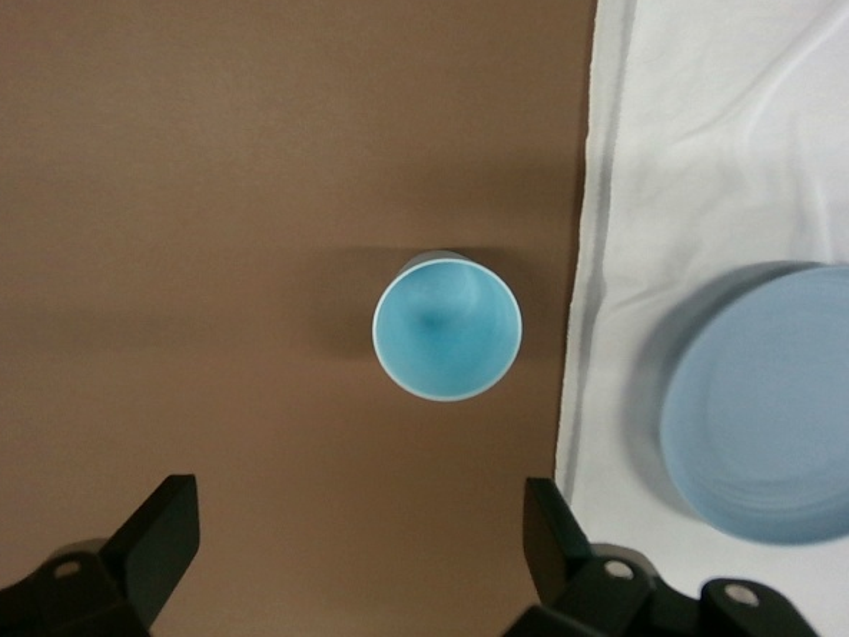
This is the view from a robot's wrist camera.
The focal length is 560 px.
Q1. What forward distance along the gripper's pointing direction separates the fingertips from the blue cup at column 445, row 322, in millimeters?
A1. That'd be 197 mm.

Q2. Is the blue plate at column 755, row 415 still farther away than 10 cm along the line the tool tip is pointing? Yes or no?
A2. Yes

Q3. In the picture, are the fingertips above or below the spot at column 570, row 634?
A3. The fingertips appear above the spot at column 570, row 634 in the picture.

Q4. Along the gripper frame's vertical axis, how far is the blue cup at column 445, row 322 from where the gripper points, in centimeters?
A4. The TCP, moving up or down in gripper coordinates to center on the blue cup at column 445, row 322, needs to go 3.0 cm up.

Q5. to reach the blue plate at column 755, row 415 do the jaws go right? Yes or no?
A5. Yes

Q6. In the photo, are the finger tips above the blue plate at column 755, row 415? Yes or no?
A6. No.

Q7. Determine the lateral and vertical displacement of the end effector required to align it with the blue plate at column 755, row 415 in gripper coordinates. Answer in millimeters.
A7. Go 255 mm to the right and 35 mm down.

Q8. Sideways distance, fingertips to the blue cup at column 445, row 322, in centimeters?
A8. Looks like 4.3 cm to the right.

